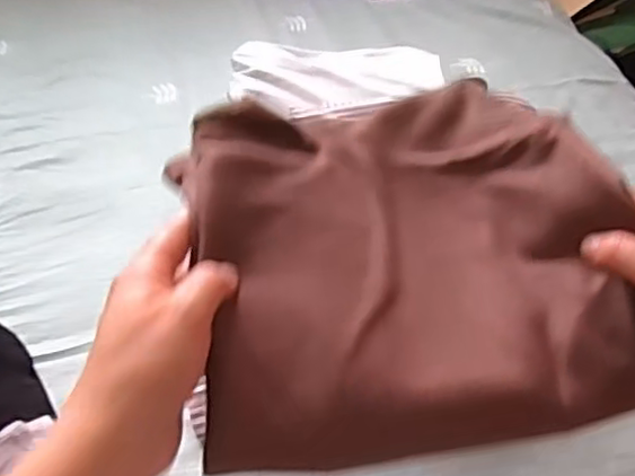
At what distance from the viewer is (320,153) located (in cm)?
43.6

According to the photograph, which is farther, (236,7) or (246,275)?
(236,7)

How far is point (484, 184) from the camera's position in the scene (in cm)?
43.8

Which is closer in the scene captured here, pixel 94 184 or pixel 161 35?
pixel 94 184

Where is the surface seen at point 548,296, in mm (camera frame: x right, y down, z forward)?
(134, 34, 392)

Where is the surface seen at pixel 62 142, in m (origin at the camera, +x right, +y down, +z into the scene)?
(-0.266, -0.097, 0.793)

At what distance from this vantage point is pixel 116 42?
0.98 m

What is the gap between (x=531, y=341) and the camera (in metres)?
0.38

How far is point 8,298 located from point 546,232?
17.03 inches

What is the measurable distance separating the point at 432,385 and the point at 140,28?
803 millimetres

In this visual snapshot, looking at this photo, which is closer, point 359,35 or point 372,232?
point 372,232

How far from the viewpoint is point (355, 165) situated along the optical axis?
1.439 ft

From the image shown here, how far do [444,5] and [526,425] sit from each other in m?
0.81

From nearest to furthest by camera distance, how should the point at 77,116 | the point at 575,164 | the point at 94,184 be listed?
1. the point at 575,164
2. the point at 94,184
3. the point at 77,116

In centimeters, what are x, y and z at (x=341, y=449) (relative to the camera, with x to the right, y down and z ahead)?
(1.2, 10.5, 34.0)

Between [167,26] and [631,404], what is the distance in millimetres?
831

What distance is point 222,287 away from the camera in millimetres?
348

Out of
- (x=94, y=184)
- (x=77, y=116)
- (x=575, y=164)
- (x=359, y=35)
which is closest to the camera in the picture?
(x=575, y=164)

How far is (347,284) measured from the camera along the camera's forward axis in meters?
0.38

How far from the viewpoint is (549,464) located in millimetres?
470

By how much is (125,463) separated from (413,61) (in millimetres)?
612

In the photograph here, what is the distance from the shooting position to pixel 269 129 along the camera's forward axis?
0.43m

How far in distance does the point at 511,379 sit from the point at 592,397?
0.05m
